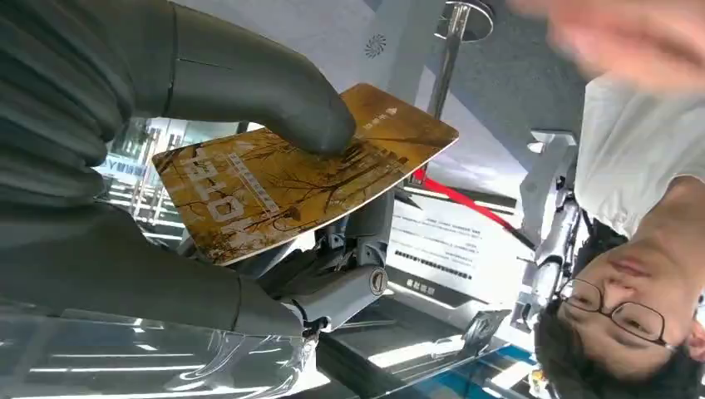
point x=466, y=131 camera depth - 3.58 m.
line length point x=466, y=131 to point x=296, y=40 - 1.88 m.
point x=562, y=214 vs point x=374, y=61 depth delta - 0.25 m.
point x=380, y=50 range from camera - 1.29 m.
